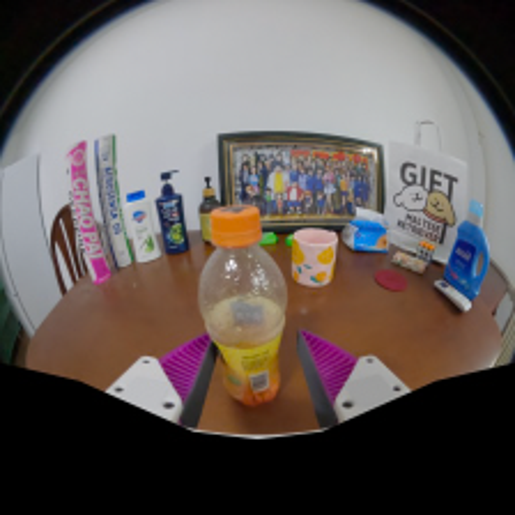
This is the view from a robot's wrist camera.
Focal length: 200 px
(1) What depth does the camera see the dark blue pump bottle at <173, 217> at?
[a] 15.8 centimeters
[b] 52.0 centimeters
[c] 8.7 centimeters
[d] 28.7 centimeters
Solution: b
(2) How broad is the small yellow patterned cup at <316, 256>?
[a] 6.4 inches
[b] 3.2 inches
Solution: b
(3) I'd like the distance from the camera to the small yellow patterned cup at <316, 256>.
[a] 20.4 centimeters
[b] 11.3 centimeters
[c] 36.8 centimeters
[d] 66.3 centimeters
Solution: c
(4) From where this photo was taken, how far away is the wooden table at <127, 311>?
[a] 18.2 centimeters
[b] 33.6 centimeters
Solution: b
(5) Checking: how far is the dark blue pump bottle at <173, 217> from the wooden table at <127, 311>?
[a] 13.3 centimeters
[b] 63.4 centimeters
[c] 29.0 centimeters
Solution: c
